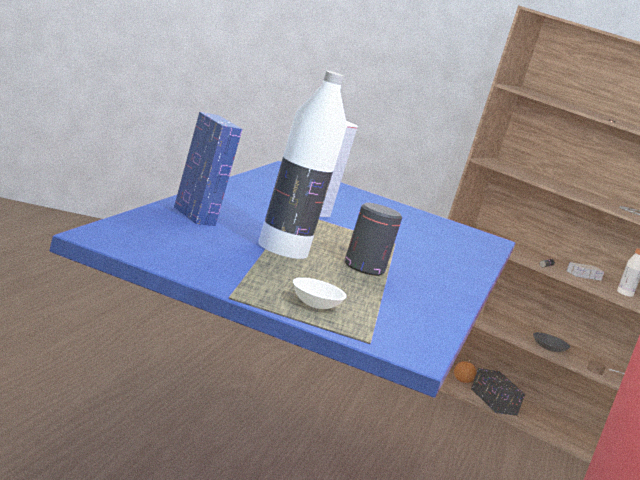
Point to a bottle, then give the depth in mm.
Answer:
(305, 172), 1809 mm

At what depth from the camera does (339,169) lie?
2.196m

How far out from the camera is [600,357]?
3423mm

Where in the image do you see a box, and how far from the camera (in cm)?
(207, 168), 187.1 cm

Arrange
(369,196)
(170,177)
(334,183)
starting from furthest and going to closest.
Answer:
(170,177), (369,196), (334,183)

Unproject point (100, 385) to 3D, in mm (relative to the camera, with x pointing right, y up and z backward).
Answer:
(-551, -365, -2767)

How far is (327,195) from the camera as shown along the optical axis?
2199 mm

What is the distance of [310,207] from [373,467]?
3.741ft

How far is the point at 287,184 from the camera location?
182.2 cm

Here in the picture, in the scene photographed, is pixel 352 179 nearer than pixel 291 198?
No

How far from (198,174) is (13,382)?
1022 mm

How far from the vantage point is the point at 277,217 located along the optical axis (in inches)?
72.29

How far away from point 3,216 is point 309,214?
2289mm

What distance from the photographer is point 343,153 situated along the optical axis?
86.04 inches

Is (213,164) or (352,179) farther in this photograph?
(352,179)

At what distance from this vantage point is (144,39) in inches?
157.62

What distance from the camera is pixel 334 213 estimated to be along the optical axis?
2279 millimetres

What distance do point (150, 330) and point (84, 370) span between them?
16.45 inches

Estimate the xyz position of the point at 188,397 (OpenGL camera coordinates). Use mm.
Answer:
(-340, -407, -2851)
